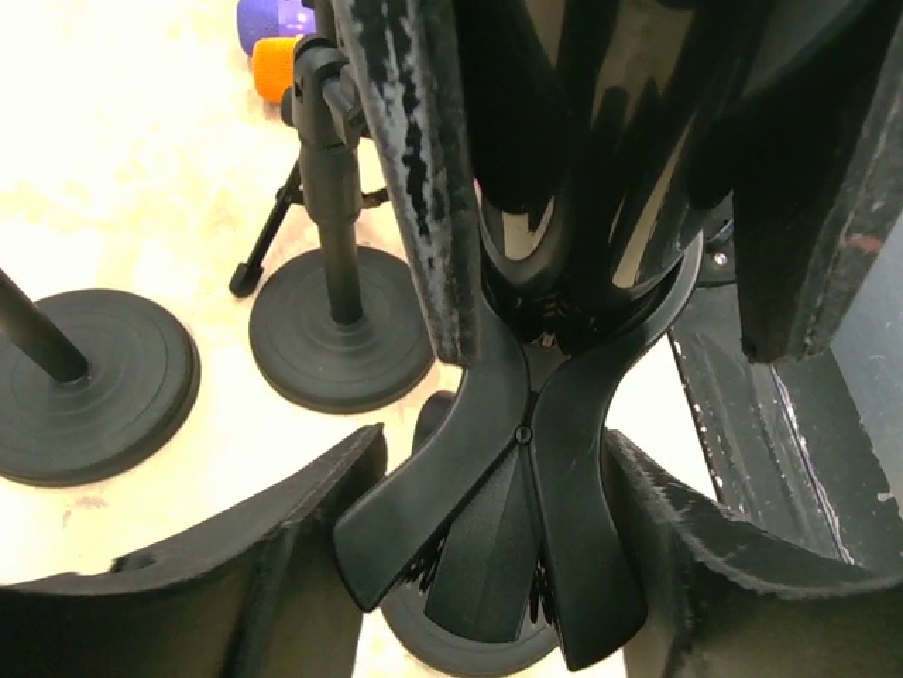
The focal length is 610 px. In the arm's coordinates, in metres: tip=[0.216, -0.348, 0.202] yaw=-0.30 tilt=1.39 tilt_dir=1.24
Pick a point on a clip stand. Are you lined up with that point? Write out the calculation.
Clip stand: at (71, 408)
Spot straight below the gripper: (490, 444)
Offset right in the picture ≈ -0.195 m
Offset up in the picture ≈ 0.074 m
Picture right, in the arm's axes = (cos(yaw), sin(yaw)) = (cos(-0.30), sin(-0.30)) = (0.955, -0.296)
Picture up, in the arm's axes = (-sin(yaw), cos(yaw)) = (0.296, 0.955)
Move = offset right * picture right + offset up * picture up = -0.195 * (0.955, -0.296) + 0.074 * (0.296, 0.955) = (-0.164, 0.128) m
New position = tip + move = (0.216, -0.348) + (-0.164, 0.128) = (0.052, -0.220) m
Length of the move = sqrt((-0.164)^2 + 0.128^2) = 0.208 m
Lined up (within 0.02 m)? 0.208 >= 0.02, so no
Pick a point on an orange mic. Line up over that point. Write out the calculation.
Orange mic: at (274, 48)
Spot straight below the gripper: (490, 444)
Offset right in the picture ≈ -0.142 m
Offset up in the picture ≈ 0.329 m
Picture right, in the arm's axes = (cos(yaw), sin(yaw)) = (cos(-0.30), sin(-0.30)) = (0.955, -0.296)
Picture up, in the arm's axes = (-sin(yaw), cos(yaw)) = (0.296, 0.955)
Move = offset right * picture right + offset up * picture up = -0.142 * (0.955, -0.296) + 0.329 * (0.296, 0.955) = (-0.038, 0.356) m
New position = tip + move = (0.216, -0.348) + (-0.038, 0.356) = (0.178, 0.008) m
Length of the move = sqrt((-0.038)^2 + 0.356^2) = 0.358 m
Lined up already (within 0.02 m)? 0.358 >= 0.02, so no
